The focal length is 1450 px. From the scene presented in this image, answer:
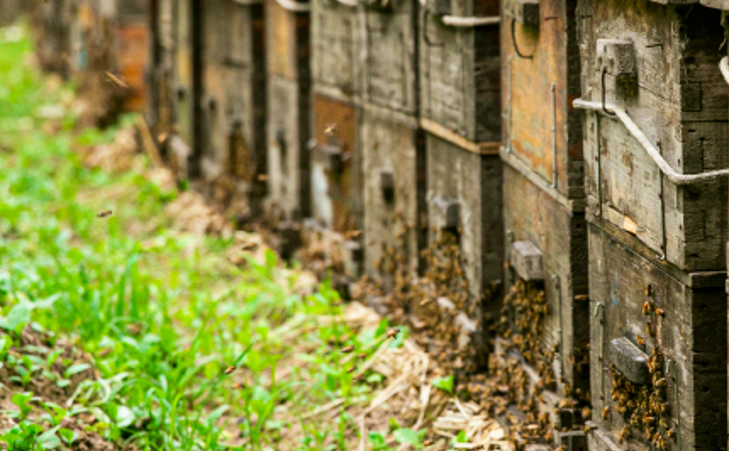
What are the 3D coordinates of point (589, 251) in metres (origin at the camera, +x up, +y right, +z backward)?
(-0.08, 0.71, -4.51)

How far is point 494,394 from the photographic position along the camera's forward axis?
214 inches

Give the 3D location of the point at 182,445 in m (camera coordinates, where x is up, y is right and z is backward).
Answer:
(-0.79, -0.65, -5.26)

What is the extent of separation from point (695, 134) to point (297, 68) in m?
4.34

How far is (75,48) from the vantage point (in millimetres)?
15279

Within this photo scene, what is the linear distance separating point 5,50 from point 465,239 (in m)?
14.5

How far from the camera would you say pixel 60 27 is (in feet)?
57.3

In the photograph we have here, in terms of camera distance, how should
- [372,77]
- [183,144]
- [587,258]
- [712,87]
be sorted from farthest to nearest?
[183,144]
[372,77]
[587,258]
[712,87]

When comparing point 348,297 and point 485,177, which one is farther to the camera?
point 348,297

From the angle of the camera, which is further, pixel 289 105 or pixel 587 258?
pixel 289 105

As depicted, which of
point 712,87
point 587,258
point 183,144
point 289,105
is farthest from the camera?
point 183,144

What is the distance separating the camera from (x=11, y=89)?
51.1 feet

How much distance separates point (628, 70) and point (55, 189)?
281 inches

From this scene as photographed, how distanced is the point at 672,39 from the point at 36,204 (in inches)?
264

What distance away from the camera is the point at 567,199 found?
4.54m

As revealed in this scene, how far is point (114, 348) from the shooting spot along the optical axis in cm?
626

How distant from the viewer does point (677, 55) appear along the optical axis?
3.63m

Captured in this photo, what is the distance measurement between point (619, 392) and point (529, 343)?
93 centimetres

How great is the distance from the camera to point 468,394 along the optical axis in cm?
568

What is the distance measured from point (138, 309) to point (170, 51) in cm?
481

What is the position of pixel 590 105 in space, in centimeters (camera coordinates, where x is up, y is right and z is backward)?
(35, 66, -421)

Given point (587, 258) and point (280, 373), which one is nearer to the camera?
point (587, 258)

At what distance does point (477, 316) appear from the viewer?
18.4 ft
